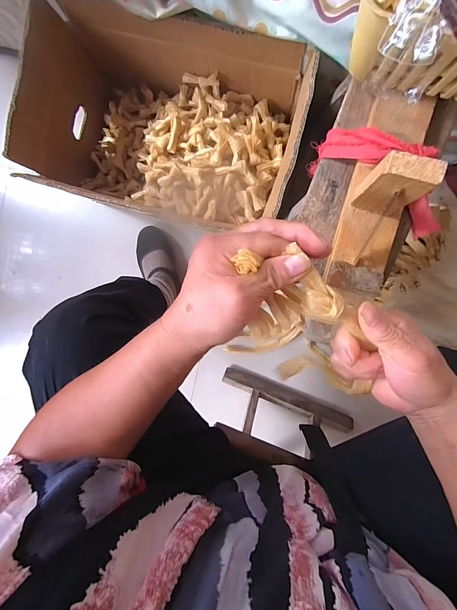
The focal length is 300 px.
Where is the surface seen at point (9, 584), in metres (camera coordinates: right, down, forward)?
(-0.124, 0.156, 0.172)

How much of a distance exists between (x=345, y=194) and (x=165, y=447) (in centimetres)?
37.6

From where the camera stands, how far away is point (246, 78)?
21.02 inches

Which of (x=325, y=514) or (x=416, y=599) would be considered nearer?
(x=416, y=599)

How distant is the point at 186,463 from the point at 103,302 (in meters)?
0.22

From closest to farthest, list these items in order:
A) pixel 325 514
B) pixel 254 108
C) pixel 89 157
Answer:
1. pixel 325 514
2. pixel 254 108
3. pixel 89 157

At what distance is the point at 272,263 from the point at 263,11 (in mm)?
399

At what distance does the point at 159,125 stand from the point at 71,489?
60.8 centimetres

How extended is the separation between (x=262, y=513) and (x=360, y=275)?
0.895ft

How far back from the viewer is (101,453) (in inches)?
10.16

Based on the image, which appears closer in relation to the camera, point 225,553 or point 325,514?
point 225,553

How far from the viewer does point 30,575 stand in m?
0.18

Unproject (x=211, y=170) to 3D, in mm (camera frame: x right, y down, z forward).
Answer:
(-33, -246, 530)

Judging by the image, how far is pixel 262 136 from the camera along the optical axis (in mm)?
567

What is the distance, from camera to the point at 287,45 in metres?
0.43

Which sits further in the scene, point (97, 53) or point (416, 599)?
point (97, 53)

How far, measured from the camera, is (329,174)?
0.36m

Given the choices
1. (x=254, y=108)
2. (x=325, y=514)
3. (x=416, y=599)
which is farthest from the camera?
(x=254, y=108)

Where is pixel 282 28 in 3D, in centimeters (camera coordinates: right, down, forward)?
(7.3, -38.1, 39.3)

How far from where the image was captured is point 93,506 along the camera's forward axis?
226 mm

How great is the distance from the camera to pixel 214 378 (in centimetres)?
74.5

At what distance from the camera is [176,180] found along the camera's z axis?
545mm

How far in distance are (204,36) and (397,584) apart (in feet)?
2.27
